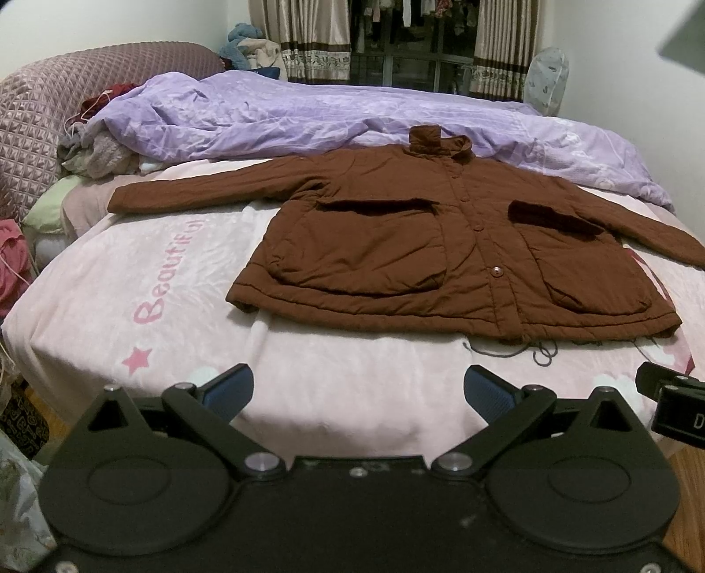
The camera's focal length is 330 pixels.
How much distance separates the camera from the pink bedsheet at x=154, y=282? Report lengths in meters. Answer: 0.366
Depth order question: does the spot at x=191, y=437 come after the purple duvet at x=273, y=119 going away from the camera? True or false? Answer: False.
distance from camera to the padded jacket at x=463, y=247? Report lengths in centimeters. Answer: 38.2
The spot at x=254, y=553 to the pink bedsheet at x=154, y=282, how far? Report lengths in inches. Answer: 16.5
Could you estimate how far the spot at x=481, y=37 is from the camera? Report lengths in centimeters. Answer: 198.1
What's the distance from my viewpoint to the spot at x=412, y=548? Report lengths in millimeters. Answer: 38
